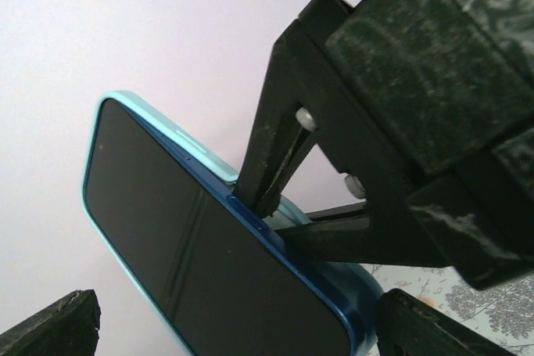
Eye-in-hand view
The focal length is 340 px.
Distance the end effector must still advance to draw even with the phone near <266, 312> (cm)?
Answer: 1.1 cm.
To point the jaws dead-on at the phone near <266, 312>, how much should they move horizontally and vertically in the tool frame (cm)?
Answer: 1.0 cm to the right; 1.2 cm down.
